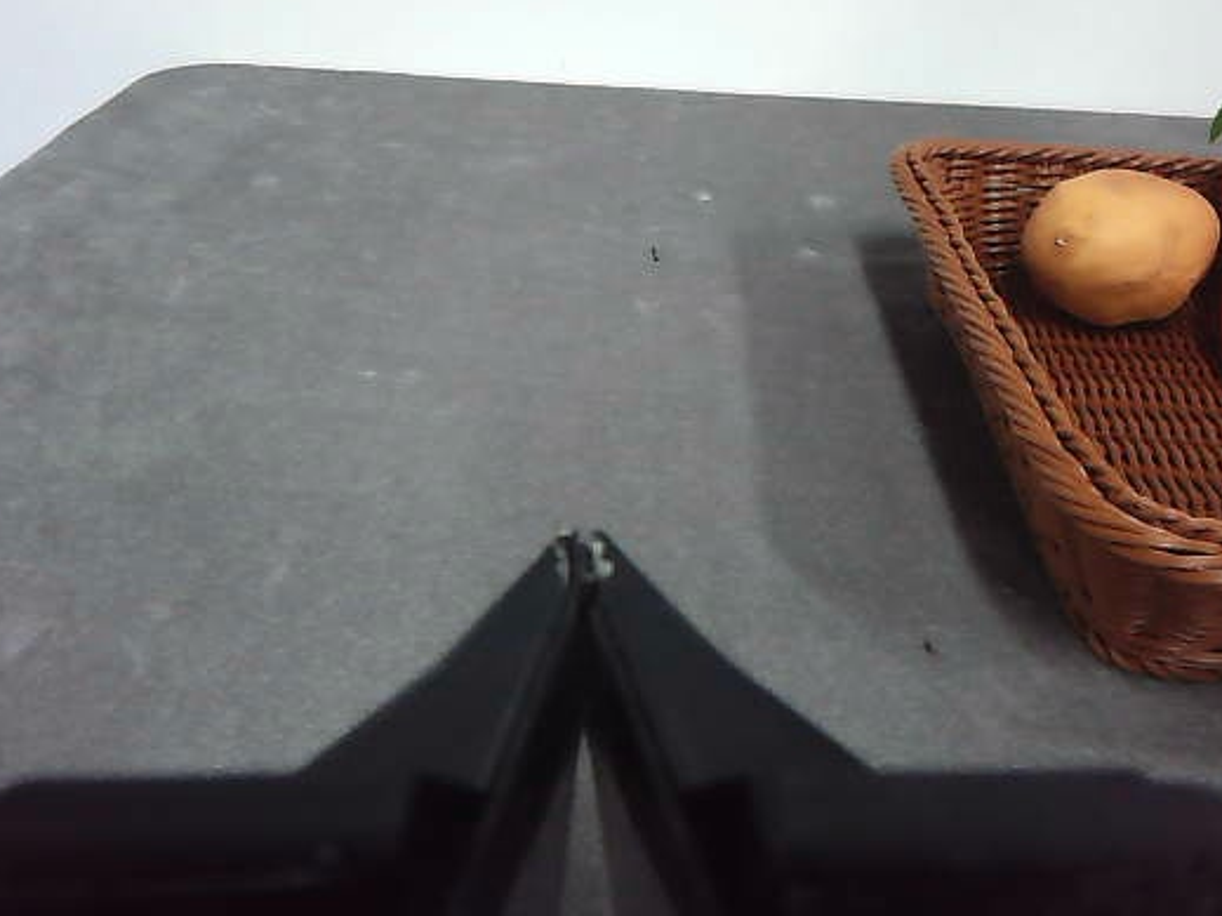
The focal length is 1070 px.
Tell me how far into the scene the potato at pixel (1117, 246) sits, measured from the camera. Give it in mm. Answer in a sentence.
Relative to the camera, the potato at pixel (1117, 246) sits at a depth of 408 mm.
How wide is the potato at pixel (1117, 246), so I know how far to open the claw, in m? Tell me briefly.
In reality, the potato at pixel (1117, 246) is 0.066 m wide.
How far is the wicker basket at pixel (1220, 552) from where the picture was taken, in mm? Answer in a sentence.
Seen from the camera, the wicker basket at pixel (1220, 552) lies at a depth of 246 mm.
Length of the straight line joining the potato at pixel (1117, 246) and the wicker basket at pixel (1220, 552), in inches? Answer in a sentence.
The potato at pixel (1117, 246) and the wicker basket at pixel (1220, 552) sit about 7.5 in from each other.
